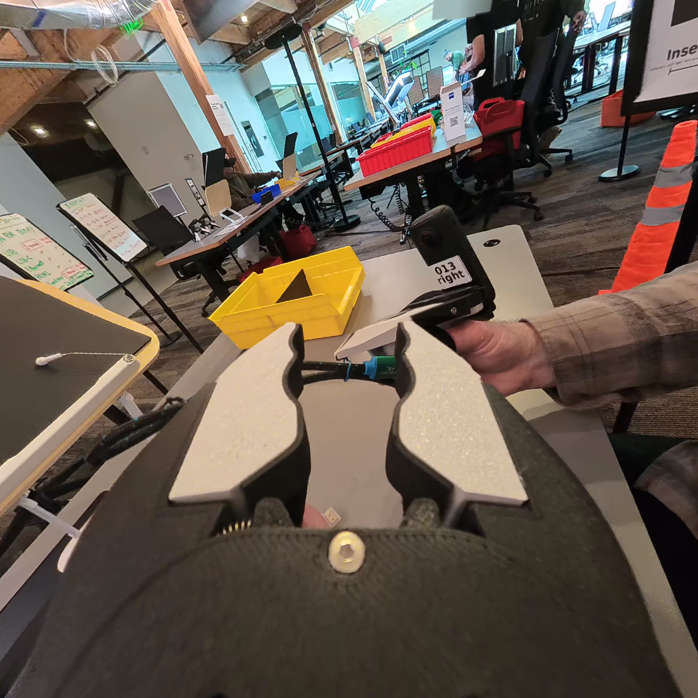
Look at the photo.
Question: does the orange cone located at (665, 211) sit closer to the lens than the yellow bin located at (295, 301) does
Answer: no

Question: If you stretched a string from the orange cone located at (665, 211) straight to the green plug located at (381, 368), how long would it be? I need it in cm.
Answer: Approximately 138.8 centimeters.

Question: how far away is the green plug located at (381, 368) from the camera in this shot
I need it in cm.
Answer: Around 21.6 centimeters.

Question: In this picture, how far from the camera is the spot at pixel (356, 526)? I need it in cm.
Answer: 30.3 centimeters.

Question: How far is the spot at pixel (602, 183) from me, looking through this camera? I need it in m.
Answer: 2.340 meters from the camera.

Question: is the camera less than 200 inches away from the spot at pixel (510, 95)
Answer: yes

